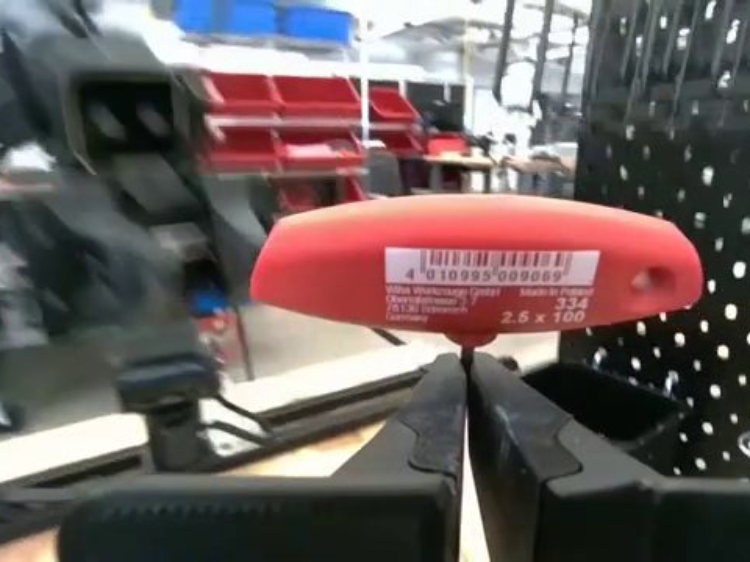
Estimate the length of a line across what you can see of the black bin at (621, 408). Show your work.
Real size: about 9.8 cm
Edges: (537, 370), (677, 440)
Apparent size = sqrt((677 - 537)^2 + (440 - 370)^2) = 157 px
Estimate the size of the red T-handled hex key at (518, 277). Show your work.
Real size: about 7.7 cm
Edges: (252, 277), (702, 277)
Apparent size = 702 - 252 = 450 px
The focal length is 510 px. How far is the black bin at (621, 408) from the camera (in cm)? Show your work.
Depth = focal length * real size / apparent size = 510 * 9.8 / 157 = 31.8 cm
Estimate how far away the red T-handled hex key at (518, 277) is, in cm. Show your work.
Depth = focal length * real size / apparent size = 510 * 7.7 / 450 = 8.7 cm
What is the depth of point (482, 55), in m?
4.206
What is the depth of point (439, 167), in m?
4.150
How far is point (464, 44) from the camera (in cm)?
414.2
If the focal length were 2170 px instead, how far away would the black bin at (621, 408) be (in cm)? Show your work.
Depth = focal length * real size / apparent size = 2170 * 9.8 / 157 = 135.5 cm
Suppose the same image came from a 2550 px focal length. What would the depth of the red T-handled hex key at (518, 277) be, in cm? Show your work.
Depth = focal length * real size / apparent size = 2550 * 7.7 / 450 = 43.6 cm
